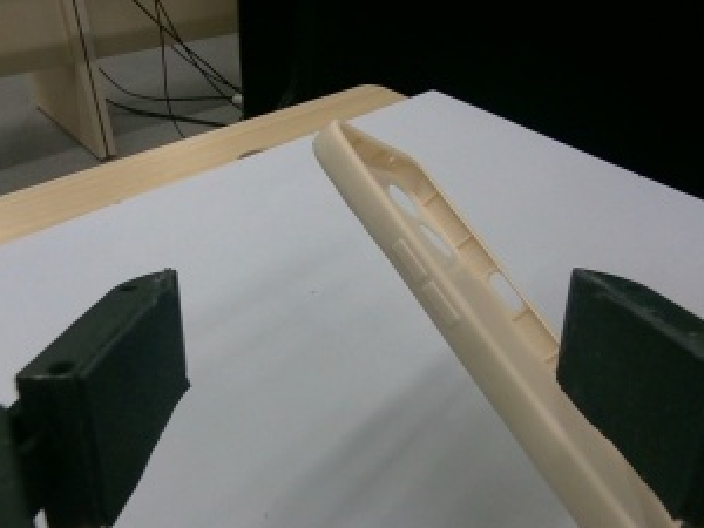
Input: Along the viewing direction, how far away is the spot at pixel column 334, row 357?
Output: About 29 centimeters.
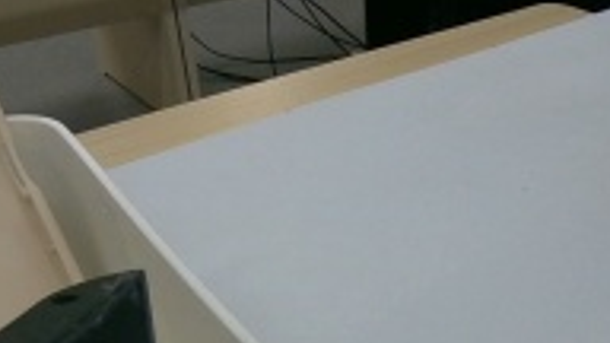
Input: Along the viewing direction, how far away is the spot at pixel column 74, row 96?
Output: About 216 centimeters.
